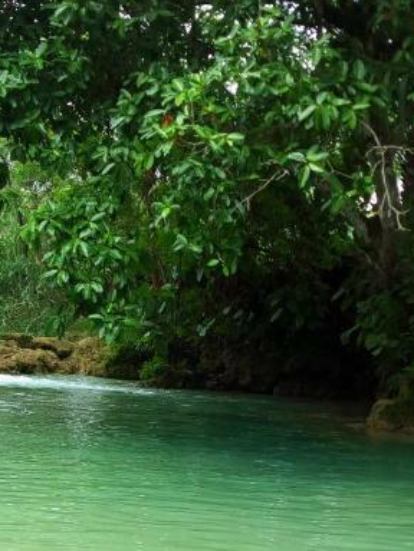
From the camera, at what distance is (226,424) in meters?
13.0

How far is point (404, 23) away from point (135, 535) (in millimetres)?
5215

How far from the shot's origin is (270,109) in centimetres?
822

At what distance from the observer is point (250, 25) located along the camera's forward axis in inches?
317

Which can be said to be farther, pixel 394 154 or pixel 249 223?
pixel 249 223

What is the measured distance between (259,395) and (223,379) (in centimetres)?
130

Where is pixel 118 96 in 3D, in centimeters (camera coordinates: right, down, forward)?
(-79, -159, 958)

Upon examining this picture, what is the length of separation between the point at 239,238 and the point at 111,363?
15088 millimetres

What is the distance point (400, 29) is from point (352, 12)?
1.37 metres

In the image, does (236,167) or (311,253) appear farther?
(311,253)

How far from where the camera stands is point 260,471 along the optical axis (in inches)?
340

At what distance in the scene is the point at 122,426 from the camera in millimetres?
11973

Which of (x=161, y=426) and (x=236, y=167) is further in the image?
(x=161, y=426)

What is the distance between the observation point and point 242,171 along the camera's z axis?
866 cm

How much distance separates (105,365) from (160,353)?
3.51 metres

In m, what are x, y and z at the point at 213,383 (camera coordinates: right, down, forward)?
(0.13, 2.19, 20.63)

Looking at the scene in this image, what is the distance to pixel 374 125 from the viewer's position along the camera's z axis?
36.2ft

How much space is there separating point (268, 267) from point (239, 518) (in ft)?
33.0

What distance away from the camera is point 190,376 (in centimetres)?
2094

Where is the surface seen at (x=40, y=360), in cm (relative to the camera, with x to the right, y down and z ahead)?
(-377, 195, 2342)

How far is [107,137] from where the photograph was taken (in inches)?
372

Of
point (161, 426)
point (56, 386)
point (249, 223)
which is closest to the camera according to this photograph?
point (161, 426)

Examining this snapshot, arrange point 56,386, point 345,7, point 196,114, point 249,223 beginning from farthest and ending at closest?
point 56,386
point 249,223
point 345,7
point 196,114
